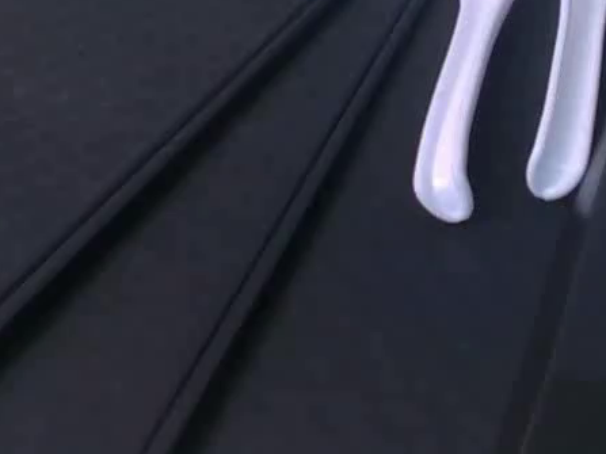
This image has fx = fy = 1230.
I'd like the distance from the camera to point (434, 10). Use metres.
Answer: Roughly 0.380 m.
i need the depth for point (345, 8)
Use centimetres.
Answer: Approximately 38.6 cm.
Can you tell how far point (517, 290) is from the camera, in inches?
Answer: Roughly 11.6 in from the viewpoint.
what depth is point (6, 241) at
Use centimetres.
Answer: It's about 33.7 cm away.
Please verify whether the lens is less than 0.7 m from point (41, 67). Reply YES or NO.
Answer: YES
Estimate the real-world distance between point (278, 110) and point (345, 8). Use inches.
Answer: That's roughly 2.0 in.
